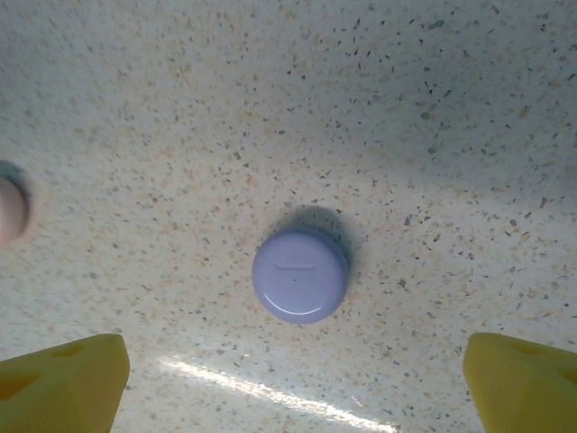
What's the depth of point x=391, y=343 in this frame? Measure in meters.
0.181
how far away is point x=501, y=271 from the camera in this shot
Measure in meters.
0.168
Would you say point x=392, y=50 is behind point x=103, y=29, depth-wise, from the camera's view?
No
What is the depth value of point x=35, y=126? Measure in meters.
0.233
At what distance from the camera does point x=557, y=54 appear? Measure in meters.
0.159
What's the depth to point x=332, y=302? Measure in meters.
0.170
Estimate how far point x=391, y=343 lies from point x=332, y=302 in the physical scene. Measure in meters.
0.042
